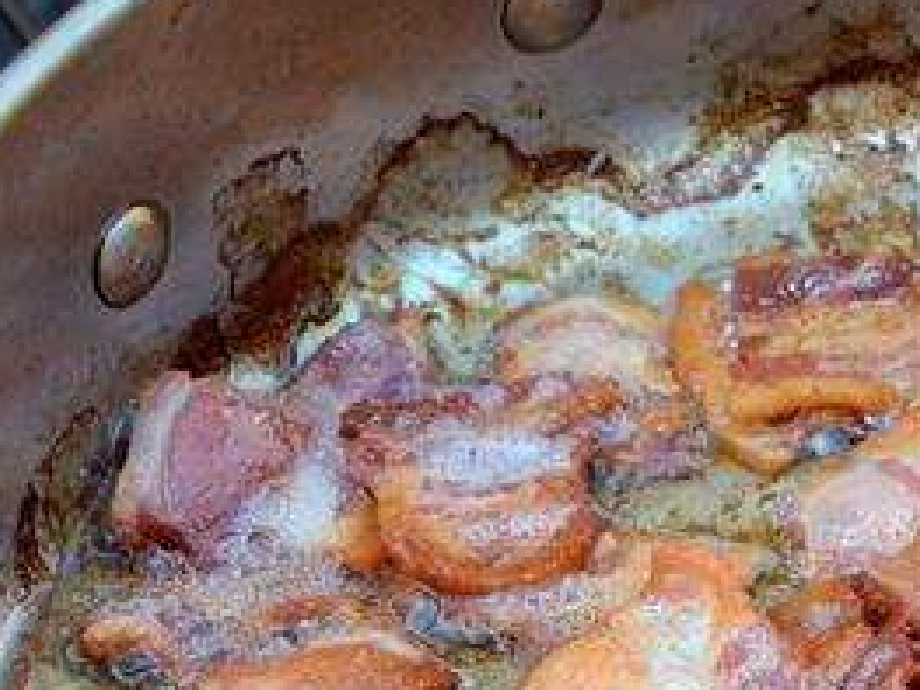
Operator: How far into the scene is the crispy bacon strip seen at [715, 674], counting from the camera?
Robot: 438 mm.
Operator: distance camera the point at [344, 460]
Robot: 473 mm.
Operator: I'd like the distance from the camera to the point at [428, 299].
Robot: 505 mm.
